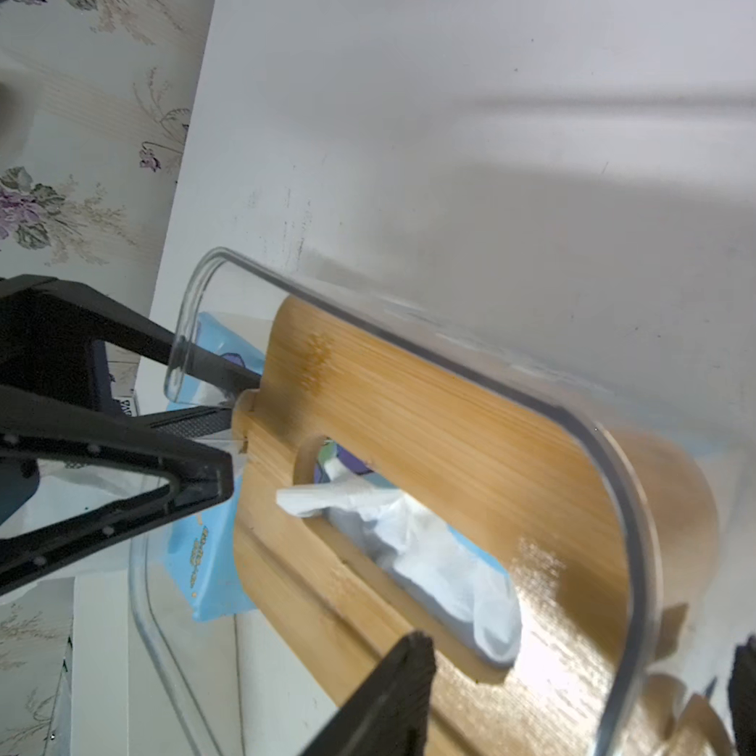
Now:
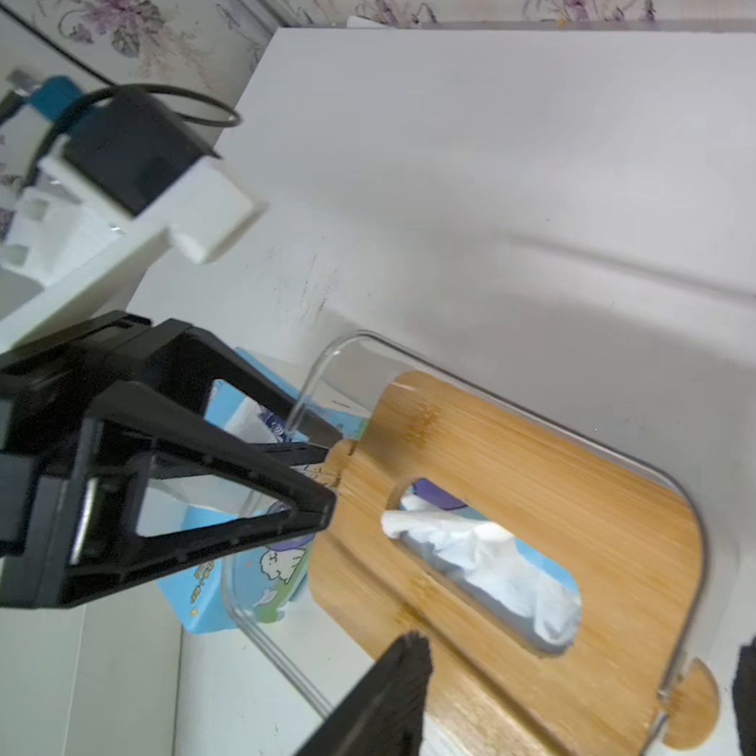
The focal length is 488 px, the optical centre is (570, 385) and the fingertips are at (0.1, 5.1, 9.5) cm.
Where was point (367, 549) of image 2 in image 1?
[277, 532]
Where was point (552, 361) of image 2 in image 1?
[536, 259]
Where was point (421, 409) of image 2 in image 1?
[312, 342]
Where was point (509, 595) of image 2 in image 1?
[443, 590]
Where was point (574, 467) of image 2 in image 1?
[492, 414]
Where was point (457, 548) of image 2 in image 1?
[390, 522]
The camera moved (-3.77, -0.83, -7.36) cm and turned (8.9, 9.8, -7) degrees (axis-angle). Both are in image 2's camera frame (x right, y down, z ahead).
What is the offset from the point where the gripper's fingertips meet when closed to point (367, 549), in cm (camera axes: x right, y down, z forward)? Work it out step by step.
Match in image 1: (277, 532)
Lens distortion: small
Without the rotation = (277, 532) rotated by (-8.9, -9.8, 7) degrees = (100, 596)
Parallax in x = 100 - 367 = -267 px
Pixels from centre = 100 - 570 = -470 px
Depth = (focal length * move right - pixels from centre * move ahead) / parallax = (488 * (-3.77) - (-470) * (-7.36)) / (-267) = (-1839.76 - 3459.2) / (-267) = -5298.96 / (-267) = 19.8 cm
Right of the camera ≈ -8.3 cm
Down from the camera ≈ 6.2 cm
From the fingertips = (right, down, depth) - fingertips = (-8.3, 6.2, 19.8) - (0.1, 5.1, 9.5) = (-8.4, 1.1, 10.3) cm
Would closing now pinch that exact spot? no
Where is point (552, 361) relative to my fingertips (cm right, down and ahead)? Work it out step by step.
Match in image 1: (536, 259)
Lens distortion: small
Without the rotation = (536, 259) rotated by (-8.9, -9.8, 7) degrees = (464, 327)
Parallax in x = 464 - 552 = -88 px
Pixels from centre = 464 - 570 = -106 px
Depth = (focal length * move right - pixels from centre * move ahead) / parallax = (488 * (-3.77) - (-106) * (-7.36)) / (-88) = (-1839.76 - 780.16) / (-88) = -2619.92 / (-88) = 29.8 cm
Right of the camera = (x - centre x) * depth / focal length = (552 - 570) * 29.8 / 488 = -1.1 cm
Down from the camera = (y - centre y) * depth / focal length = (361 - 385) * 29.8 / 488 = -1.5 cm
From the fingertips = (right, down, depth) - fingertips = (-1.1, -1.5, 29.8) - (0.1, 5.1, 9.5) = (-1.2, -6.6, 20.3) cm
Would closing now pinch that exact spot? no
